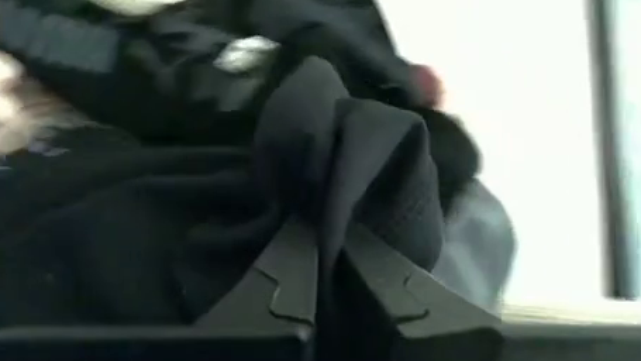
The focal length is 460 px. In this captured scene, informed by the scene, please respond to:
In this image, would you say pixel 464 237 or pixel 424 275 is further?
pixel 464 237

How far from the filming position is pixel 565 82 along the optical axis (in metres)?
0.52

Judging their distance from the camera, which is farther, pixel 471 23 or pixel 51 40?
pixel 471 23

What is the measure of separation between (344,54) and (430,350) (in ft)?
0.78

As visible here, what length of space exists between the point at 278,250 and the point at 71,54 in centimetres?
20.1

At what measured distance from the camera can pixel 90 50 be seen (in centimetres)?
22.6

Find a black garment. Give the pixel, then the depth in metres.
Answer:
[345,195], 0.101 metres

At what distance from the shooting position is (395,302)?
67 millimetres

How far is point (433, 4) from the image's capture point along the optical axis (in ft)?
1.44

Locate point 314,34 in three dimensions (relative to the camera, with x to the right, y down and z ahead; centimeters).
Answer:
(-0.4, -8.4, 26.0)

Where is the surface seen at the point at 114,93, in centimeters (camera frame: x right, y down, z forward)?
(-11.5, -4.8, 24.3)

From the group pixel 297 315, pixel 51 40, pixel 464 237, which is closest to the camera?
pixel 297 315

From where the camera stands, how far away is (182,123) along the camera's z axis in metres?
0.26

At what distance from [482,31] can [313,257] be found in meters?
0.45

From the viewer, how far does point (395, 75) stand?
292 mm

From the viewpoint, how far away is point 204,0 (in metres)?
0.25

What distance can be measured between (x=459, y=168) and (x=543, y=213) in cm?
24.5

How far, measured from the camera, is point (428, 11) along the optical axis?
1.426 feet
